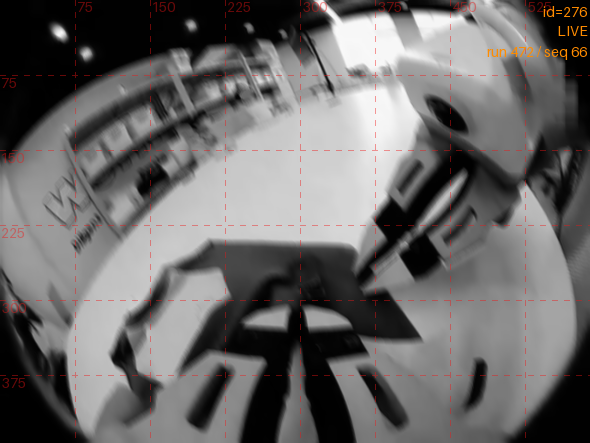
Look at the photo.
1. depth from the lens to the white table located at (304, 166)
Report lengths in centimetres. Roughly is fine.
38 cm
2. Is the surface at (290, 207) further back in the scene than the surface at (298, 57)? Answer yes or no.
no
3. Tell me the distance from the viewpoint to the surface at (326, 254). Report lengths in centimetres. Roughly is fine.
19 cm
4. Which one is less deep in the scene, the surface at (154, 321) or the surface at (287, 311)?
the surface at (287, 311)
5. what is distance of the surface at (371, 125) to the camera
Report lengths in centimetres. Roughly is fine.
45 cm
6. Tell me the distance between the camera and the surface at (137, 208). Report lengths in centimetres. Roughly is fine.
138 cm
